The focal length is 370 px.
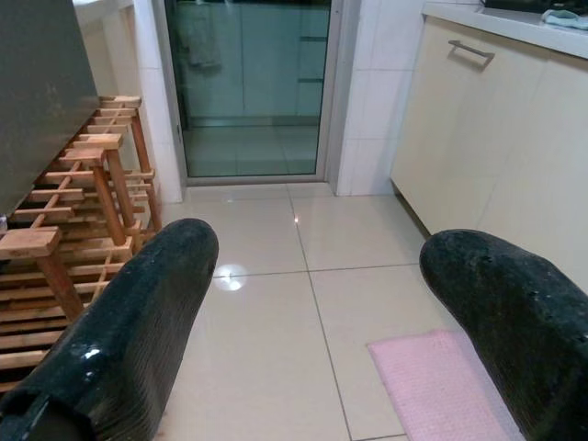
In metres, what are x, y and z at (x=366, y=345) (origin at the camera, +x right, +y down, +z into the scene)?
(0.190, 0.342, 0.980)

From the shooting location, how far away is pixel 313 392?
87.0 cm

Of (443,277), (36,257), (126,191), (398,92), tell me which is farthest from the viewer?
(398,92)

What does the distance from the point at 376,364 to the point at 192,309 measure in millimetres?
942

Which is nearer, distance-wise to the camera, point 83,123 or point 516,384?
point 516,384

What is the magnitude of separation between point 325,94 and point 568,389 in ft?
4.757

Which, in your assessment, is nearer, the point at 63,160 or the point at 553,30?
the point at 63,160

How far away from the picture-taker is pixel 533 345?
6.6 centimetres

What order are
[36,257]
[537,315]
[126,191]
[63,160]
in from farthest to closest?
[126,191] → [63,160] → [36,257] → [537,315]

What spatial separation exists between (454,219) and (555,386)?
3.718 feet

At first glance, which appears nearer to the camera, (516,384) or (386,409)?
(516,384)

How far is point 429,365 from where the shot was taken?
3.026 ft

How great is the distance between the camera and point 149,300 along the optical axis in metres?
0.066

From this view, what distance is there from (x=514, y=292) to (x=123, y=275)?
0.073 m

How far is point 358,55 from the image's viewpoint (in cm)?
123.7

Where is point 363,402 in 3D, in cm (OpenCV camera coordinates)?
(16.1, 43.3, 86.1)

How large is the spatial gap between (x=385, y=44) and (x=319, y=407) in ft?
3.608

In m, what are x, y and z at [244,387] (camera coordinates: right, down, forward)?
(-0.115, 0.401, 0.870)

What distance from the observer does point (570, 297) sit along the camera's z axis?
0.064 m

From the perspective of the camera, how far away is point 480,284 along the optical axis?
80 millimetres

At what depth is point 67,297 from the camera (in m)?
0.482

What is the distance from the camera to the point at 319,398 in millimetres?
861

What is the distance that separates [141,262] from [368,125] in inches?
54.60
